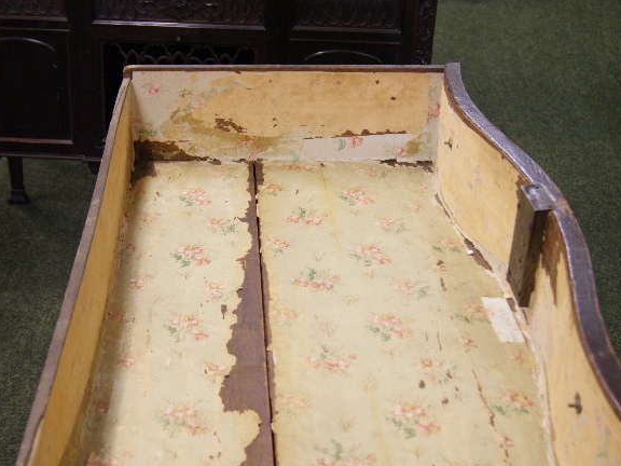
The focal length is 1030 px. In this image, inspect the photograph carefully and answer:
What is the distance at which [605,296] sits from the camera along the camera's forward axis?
2.86 meters

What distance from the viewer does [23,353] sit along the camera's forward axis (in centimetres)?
248

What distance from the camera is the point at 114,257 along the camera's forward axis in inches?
66.5

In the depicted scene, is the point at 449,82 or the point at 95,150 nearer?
the point at 449,82

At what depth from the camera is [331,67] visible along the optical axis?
2.00 metres

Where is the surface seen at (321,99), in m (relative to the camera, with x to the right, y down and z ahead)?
(0.02, -0.26, 2.03)

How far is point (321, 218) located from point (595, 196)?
179cm

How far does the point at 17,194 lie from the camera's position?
3179mm

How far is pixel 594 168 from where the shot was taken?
361 cm

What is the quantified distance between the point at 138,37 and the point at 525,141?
1.74 meters

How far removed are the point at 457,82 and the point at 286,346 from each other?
2.27 feet

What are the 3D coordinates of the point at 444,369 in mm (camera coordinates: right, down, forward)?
(189, 193, 1473)

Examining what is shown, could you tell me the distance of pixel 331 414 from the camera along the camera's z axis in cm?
137

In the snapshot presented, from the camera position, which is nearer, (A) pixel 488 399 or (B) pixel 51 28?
(A) pixel 488 399

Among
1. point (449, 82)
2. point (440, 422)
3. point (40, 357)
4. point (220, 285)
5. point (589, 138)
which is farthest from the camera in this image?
point (589, 138)

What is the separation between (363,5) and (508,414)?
54.5 inches

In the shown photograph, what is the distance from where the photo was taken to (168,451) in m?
1.29

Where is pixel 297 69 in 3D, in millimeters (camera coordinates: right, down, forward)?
(-27, -315, 2004)

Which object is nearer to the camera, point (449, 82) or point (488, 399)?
point (488, 399)

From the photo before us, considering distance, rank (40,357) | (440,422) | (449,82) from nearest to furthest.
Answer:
(440,422), (449,82), (40,357)

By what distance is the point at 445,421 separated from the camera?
1370mm

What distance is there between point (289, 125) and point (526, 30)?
10.2 feet

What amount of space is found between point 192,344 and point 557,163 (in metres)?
2.41
